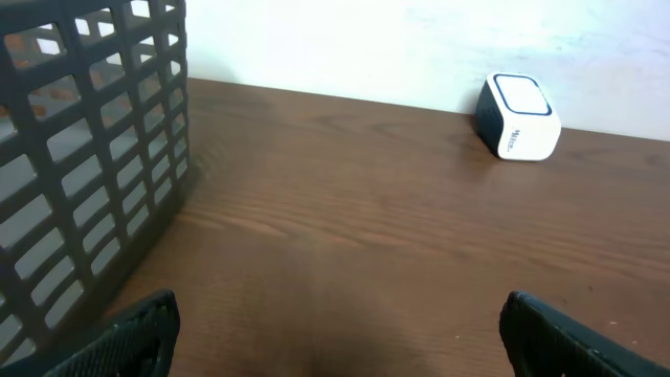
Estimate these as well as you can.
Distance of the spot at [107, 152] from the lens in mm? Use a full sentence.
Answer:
The spot at [107, 152] has a depth from the camera of 199 millimetres.
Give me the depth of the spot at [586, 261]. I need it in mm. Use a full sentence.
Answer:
The picture puts the spot at [586, 261] at a depth of 343 millimetres.
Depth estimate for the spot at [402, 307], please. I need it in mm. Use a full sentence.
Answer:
The spot at [402, 307] lies at roughly 278 millimetres from the camera.
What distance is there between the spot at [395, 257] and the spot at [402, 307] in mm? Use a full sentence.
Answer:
Taking depth into account, the spot at [395, 257] and the spot at [402, 307] are 54 millimetres apart.
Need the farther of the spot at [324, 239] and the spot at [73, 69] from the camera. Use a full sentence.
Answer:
Of the spot at [324, 239] and the spot at [73, 69], the more remote from the camera is the spot at [324, 239].
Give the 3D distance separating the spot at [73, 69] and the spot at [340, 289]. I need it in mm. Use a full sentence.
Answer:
Between the spot at [73, 69] and the spot at [340, 289], the distance is 228 millimetres.
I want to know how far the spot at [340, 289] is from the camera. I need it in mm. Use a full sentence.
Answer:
In camera coordinates, the spot at [340, 289] has a depth of 285 millimetres.
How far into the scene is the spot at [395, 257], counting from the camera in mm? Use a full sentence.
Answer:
The spot at [395, 257] appears at a camera distance of 321 millimetres.
